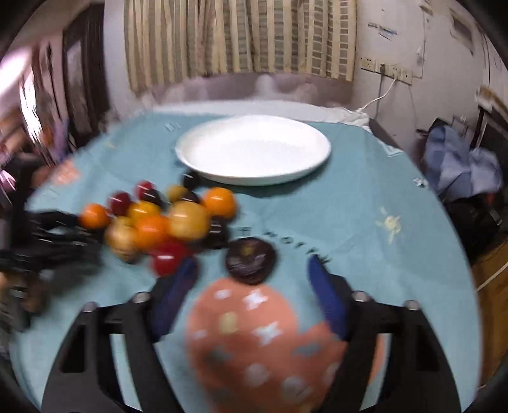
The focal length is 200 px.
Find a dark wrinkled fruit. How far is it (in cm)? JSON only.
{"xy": [250, 260], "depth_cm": 15.7}
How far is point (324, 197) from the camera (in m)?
0.23
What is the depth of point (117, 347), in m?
0.10
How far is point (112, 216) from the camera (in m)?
0.22
